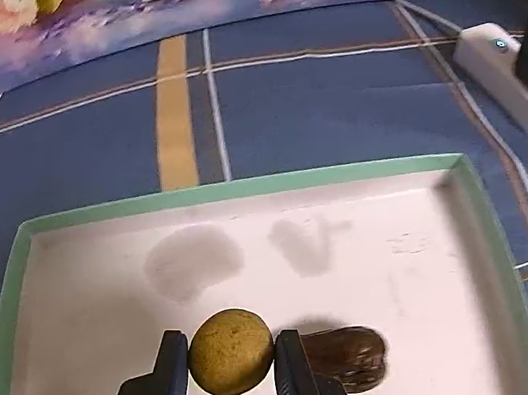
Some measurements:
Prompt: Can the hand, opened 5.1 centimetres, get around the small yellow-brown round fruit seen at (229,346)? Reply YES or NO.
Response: YES

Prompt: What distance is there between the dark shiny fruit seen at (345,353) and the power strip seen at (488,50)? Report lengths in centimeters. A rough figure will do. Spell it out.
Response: twenty-seven centimetres

